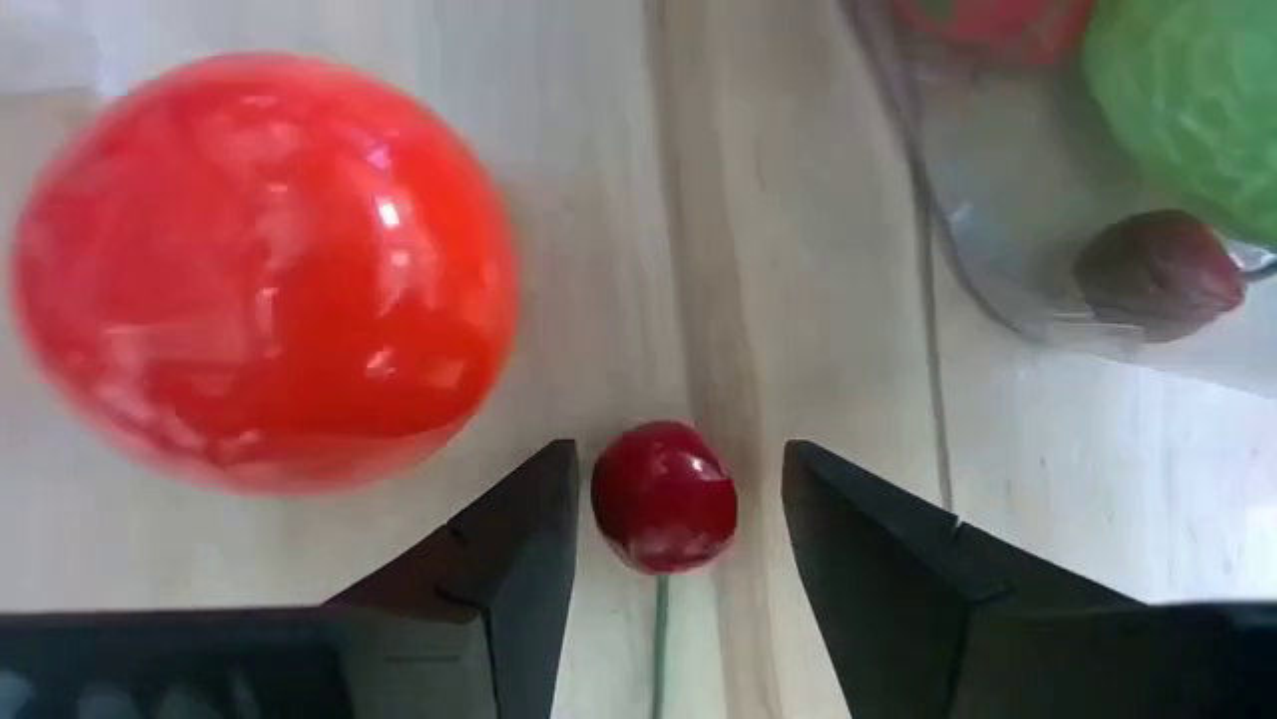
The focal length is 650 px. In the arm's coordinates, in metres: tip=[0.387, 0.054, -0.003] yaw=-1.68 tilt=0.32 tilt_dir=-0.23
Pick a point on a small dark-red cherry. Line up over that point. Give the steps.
Small dark-red cherry: at (663, 492)
Spot straight below the gripper: (699, 468)
Error right in the image ≈ -0.007 m
Error up in the image ≈ -0.002 m
Image right, in the arm's axes = (cos(yaw), sin(yaw)) = (cos(-1.68), sin(-1.68)) = (-0.109, -0.994)
Image up, in the arm's axes = (-sin(yaw), cos(yaw)) = (0.994, -0.109)
Move = error right * image right + error up * image up = -0.007 * (-0.109, -0.994) + (-0.002) * (0.994, -0.109) = (-0.001, 0.007) m
Goal = tip + move = (0.387, 0.054) + (-0.001, 0.007) = (0.386, 0.061) m
Distance to move = sqrt((-0.001)^2 + 0.007^2) = 0.007 m
Lined up already (within 0.02 m)? 0.007 < 0.02, so yes
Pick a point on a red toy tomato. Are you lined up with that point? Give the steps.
Red toy tomato: at (262, 270)
Spot straight below the gripper: (699, 468)
Error right in the image ≈ -0.049 m
Error up in the image ≈ 0.029 m
Image right, in the arm's axes = (cos(yaw), sin(yaw)) = (cos(-1.68), sin(-1.68)) = (-0.109, -0.994)
Image up, in the arm's axes = (-sin(yaw), cos(yaw)) = (0.994, -0.109)
Move = error right * image right + error up * image up = -0.049 * (-0.109, -0.994) + 0.029 * (0.994, -0.109) = (0.034, 0.046) m
Goal = tip + move = (0.387, 0.054) + (0.034, 0.046) = (0.421, 0.100) m
Distance to move = sqrt(0.034^2 + 0.046^2) = 0.057 m
Lined up (within 0.02 m)? 0.057 >= 0.02, so no
